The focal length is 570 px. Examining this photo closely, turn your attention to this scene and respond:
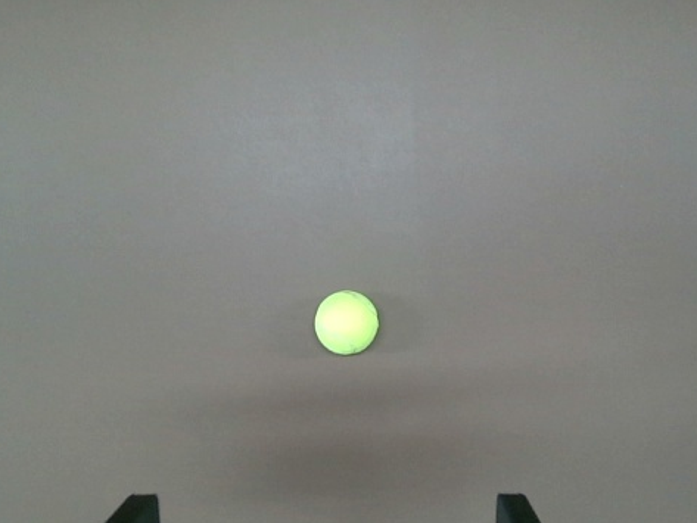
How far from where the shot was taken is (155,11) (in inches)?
23.44

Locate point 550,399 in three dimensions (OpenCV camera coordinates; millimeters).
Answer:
(217, 149, 599)

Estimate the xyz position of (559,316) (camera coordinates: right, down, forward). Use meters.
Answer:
(0.223, 0.058, 0.595)

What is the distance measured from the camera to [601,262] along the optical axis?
0.592 metres

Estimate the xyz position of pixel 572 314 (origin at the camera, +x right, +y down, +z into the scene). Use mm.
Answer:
(237, 56, 595)

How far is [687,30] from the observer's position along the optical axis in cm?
58.2

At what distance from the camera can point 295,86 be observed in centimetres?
59.2

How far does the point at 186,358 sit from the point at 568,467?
1.404 ft

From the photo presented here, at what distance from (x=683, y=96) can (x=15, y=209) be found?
0.701m

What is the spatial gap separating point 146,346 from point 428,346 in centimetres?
29.9

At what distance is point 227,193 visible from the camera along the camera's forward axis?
23.57 inches

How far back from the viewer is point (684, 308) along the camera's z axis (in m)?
0.590

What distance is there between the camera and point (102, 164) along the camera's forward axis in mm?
600

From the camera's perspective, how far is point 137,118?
59.7 cm

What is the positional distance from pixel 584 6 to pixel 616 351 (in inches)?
14.17

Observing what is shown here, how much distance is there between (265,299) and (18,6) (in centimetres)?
39.2

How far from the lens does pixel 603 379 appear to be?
1.955 ft

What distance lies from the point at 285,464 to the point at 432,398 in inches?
6.91
